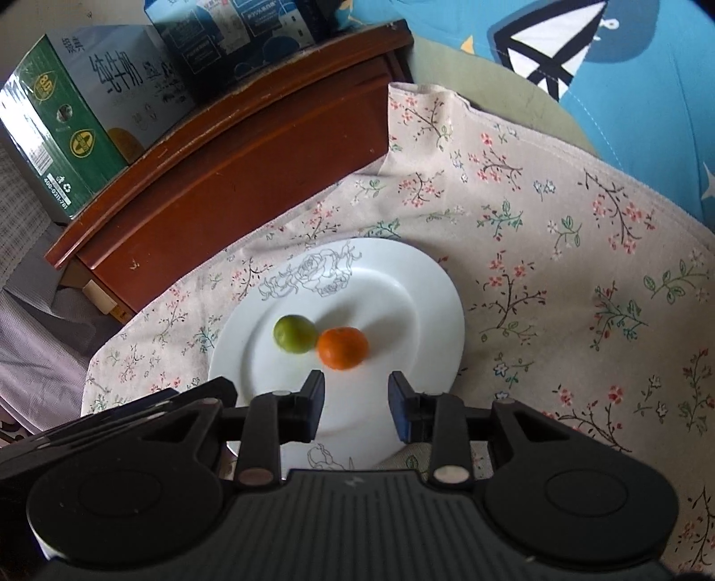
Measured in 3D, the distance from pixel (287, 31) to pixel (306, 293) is 0.406 meters.
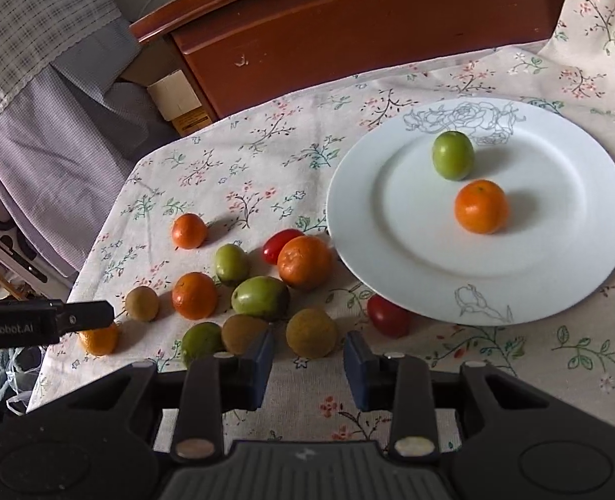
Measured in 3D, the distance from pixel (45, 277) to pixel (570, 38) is 1.052 meters.
